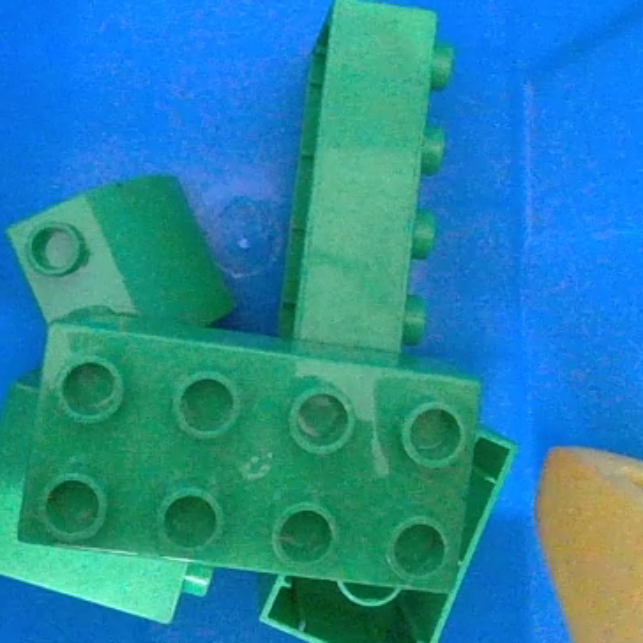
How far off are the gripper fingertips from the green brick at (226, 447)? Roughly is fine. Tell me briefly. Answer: Right now, the green brick at (226, 447) is 0.01 m from the gripper tips.
